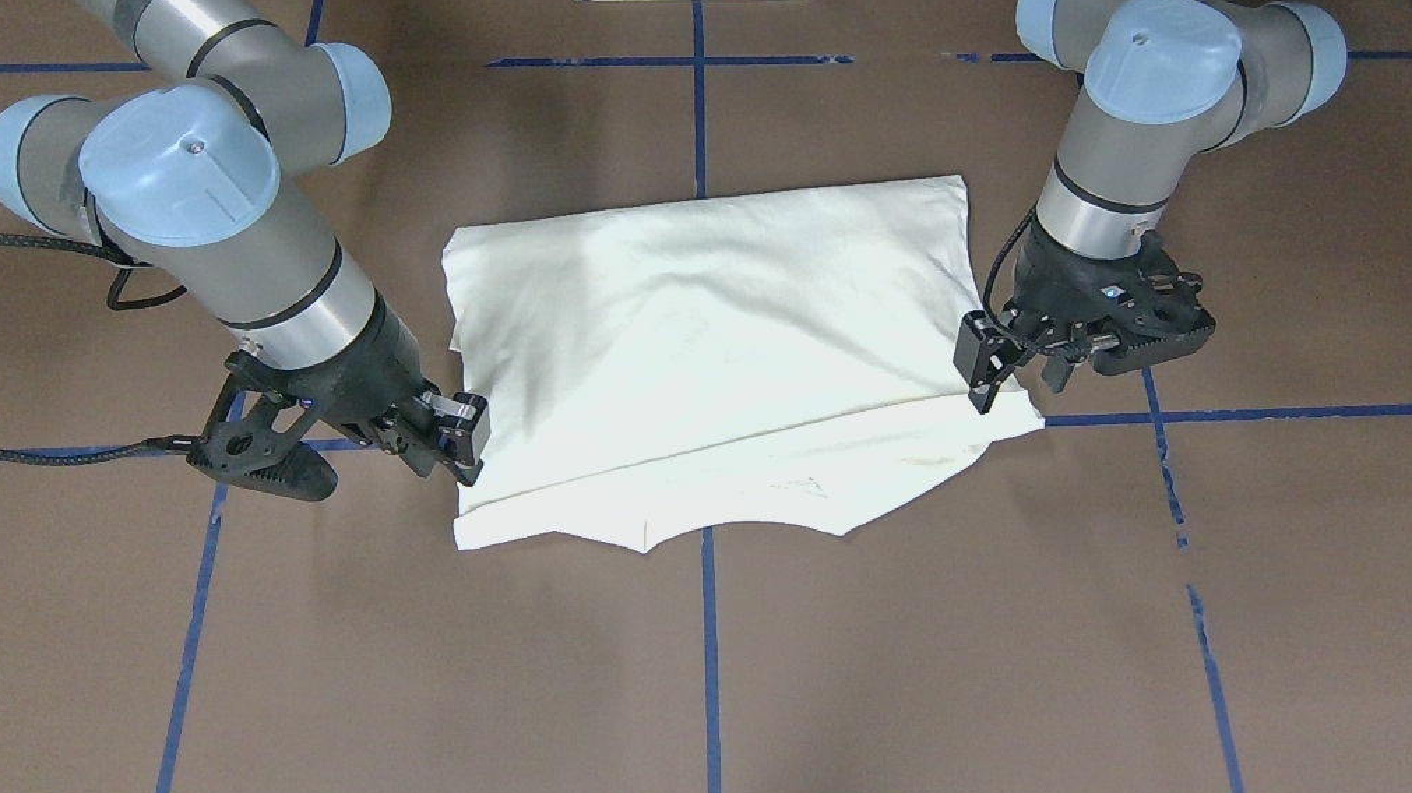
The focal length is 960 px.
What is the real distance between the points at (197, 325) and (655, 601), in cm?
47.3
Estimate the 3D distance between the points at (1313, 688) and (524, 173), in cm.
81.2
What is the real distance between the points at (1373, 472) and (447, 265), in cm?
84.1
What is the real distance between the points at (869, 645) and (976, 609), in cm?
9.4
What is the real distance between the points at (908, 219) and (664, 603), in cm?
40.4
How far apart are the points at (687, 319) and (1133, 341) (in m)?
0.404
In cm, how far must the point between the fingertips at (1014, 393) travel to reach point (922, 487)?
11.4
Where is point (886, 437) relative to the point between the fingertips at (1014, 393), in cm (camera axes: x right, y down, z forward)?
-9.9, 4.2, 4.1
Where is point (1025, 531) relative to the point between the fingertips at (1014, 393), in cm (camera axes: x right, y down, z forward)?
1.8, 12.0, 3.5
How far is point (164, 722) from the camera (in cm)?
72.5
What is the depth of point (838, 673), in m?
0.753
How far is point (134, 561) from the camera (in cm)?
77.1
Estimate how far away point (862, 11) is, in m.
1.031
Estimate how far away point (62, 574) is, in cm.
76.1
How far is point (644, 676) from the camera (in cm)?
75.0
